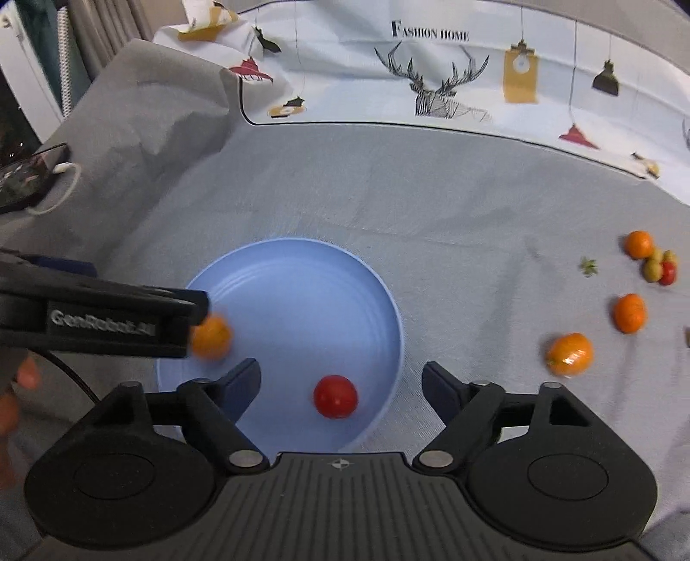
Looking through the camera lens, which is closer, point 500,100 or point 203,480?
point 203,480

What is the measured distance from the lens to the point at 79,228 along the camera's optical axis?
23.2cm

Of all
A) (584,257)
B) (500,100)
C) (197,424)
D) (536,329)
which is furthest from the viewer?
(500,100)

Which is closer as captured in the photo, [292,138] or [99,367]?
[99,367]

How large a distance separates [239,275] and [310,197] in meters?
0.128

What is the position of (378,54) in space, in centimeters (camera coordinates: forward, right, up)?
(43.7, 6.2, 39.7)

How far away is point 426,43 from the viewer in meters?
0.401

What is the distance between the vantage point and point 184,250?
0.320m

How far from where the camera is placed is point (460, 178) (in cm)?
35.4

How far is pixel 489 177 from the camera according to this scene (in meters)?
0.350

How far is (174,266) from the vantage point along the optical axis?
0.309 m

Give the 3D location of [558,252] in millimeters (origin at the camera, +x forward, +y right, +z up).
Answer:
(284, 228, 40)

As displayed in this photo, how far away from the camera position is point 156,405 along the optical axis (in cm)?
7.8

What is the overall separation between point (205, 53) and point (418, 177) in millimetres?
370

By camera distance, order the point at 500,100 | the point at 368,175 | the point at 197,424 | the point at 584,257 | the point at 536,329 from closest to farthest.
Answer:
the point at 197,424
the point at 536,329
the point at 584,257
the point at 368,175
the point at 500,100

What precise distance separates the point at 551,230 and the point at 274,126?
0.420 meters

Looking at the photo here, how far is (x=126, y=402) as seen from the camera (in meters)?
0.073

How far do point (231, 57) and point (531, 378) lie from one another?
566 mm

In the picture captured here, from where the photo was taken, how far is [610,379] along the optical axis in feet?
0.682

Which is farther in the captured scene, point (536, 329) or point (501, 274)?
point (501, 274)

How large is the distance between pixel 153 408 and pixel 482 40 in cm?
60.2

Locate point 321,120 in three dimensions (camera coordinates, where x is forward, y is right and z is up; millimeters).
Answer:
(453, -33, 263)

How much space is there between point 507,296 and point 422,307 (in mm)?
82
